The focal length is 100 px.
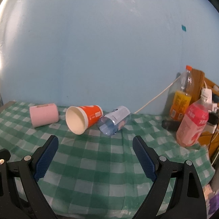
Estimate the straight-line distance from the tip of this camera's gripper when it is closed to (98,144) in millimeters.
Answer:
160

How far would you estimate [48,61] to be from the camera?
1.166 feet

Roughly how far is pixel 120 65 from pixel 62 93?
0.278m

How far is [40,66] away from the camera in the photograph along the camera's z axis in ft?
1.186

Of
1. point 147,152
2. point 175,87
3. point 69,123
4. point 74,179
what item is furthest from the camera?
point 175,87

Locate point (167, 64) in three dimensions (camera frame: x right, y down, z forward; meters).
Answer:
(0.260, -0.193, 0.374)

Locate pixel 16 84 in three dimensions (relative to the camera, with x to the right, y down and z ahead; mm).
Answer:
(-502, -144, 384)

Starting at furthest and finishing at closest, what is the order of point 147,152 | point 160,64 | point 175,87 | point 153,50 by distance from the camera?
point 175,87, point 160,64, point 153,50, point 147,152

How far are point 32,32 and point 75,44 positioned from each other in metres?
0.245

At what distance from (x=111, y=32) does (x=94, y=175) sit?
1.505ft

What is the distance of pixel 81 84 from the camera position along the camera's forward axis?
41.2 cm

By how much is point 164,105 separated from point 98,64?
1.178ft

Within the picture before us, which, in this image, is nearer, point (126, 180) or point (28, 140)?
point (126, 180)

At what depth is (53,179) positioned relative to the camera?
156mm

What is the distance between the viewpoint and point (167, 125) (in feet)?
1.192

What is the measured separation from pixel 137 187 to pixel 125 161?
0.080 m

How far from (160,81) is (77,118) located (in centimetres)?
37.5

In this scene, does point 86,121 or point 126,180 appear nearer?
point 126,180

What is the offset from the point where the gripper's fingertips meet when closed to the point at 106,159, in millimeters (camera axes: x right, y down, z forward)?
(11, 86, 104)

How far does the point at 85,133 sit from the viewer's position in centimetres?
30.9

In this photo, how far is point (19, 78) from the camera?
0.373m

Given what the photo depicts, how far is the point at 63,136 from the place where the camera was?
0.918 feet

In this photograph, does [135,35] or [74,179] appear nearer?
[74,179]

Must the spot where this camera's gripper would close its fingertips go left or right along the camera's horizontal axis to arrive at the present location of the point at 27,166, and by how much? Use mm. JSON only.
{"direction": "left", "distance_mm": 40}

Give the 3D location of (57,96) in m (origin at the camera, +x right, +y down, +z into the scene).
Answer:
(-0.236, -0.060, 0.431)

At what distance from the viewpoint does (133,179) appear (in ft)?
0.613

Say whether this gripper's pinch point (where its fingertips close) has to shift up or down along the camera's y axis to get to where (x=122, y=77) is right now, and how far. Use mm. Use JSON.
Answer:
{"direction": "up", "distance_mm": 162}
